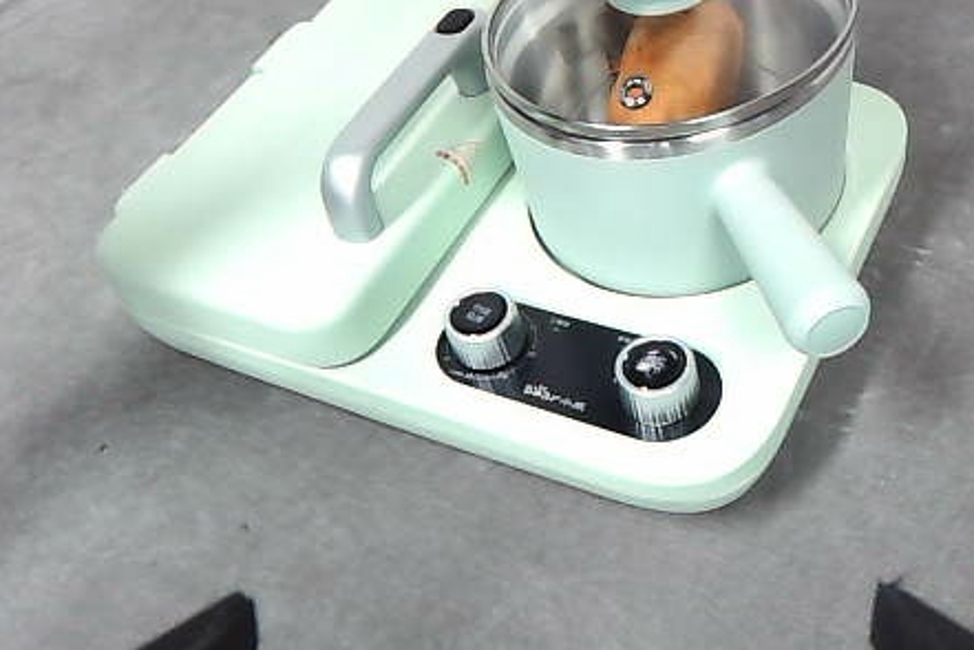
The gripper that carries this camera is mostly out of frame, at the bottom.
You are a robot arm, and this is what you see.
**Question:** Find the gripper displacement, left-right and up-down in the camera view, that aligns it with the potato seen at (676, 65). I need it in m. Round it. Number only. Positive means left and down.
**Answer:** [-0.05, -0.05]

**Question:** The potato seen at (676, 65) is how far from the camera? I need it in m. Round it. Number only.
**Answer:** 0.41

